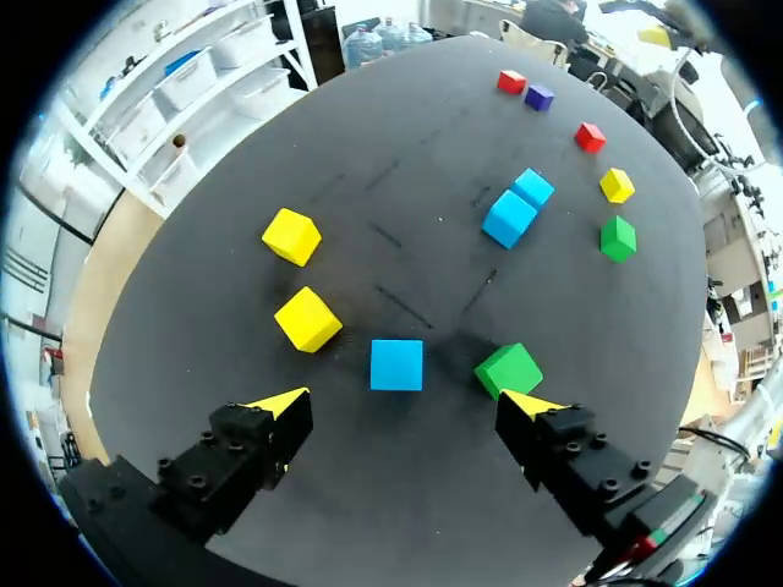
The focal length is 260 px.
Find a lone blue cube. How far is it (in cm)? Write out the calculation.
Location: (398, 365)
Edge pixels: (371, 365), (423, 365)
Apparent size = 423 - 371 = 52 px
Actual size: about 3.1 cm
Depth = focal length * actual size / apparent size = 260 * 3.1 / 52 = 15.5 cm
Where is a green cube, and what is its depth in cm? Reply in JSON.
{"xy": [508, 368], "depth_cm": 14.3}
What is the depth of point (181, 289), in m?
0.189
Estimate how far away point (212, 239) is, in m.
0.203
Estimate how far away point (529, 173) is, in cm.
18.6
